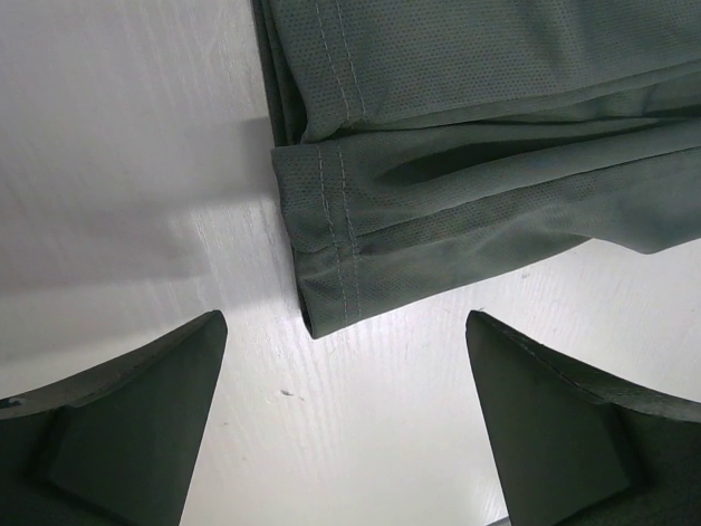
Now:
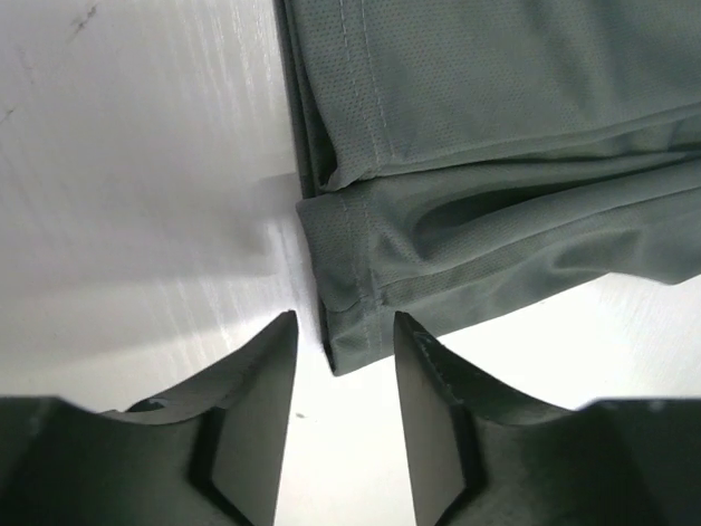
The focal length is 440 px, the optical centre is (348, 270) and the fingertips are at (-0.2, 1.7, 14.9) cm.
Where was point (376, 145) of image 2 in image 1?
[347, 100]
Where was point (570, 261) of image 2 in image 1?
[556, 222]
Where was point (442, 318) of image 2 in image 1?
[424, 276]
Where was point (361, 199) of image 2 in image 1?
[335, 150]
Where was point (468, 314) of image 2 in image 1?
[451, 273]
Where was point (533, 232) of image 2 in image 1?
[517, 186]
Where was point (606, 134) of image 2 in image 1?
[580, 97]
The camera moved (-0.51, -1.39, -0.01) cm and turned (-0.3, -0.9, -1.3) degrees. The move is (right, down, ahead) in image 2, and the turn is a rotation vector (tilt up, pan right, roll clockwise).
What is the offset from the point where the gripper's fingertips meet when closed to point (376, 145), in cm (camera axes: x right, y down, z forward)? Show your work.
Same point in image 1: (347, 100)
Lens distortion: small
With the camera's turn undone = (347, 100) rotated by (0.3, 0.9, 1.3) degrees = (358, 97)
Disparity in y = 97 − 145 = -48 px
Pixels from centre = 97 − 270 = -173 px
Depth = (focal length × move down − pixels from centre × move ahead) ÷ disparity = (440 × (-1.39) − (-173) × (-0.01)) ÷ (-48) = (-611.6 − 1.73) ÷ (-48) = -613.33 ÷ (-48) = 12.8 cm
Right of the camera = (x − centre x) × depth ÷ focal length = (376 − 348) × 12.8 ÷ 440 = 0.8 cm
Down from the camera = (y − centre y) × depth ÷ focal length = (145 − 270) × 12.8 ÷ 440 = -3.6 cm
From the fingertips = (right, down, depth) − fingertips = (0.8, -3.6, 12.8) − (-0.2, 1.7, 14.9) = (1.0, -5.3, -2.1) cm
Would closing now pinch that exact spot? no
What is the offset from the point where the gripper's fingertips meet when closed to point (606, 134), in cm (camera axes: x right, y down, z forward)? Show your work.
Same point in image 1: (580, 97)
Lens distortion: small
With the camera's turn undone = (580, 97) rotated by (0.3, 0.9, 1.3) degrees = (593, 98)
Disparity in y = 98 − 134 = -36 px
Pixels from centre = 98 − 270 = -172 px
Depth = (focal length × move down − pixels from centre × move ahead) ÷ disparity = (440 × (-1.39) − (-172) × (-0.01)) ÷ (-36) = (-611.6 − 1.72) ÷ (-36) = -613.32 ÷ (-36) = 17.0 cm
Right of the camera ≈ 10.1 cm
Down from the camera ≈ -5.4 cm
From the fingertips = (right, down, depth) − fingertips = (10.1, -5.4, 17.0) − (-0.2, 1.7, 14.9) = (10.3, -7.1, 2.1) cm
Would closing now pinch that exact spot? no
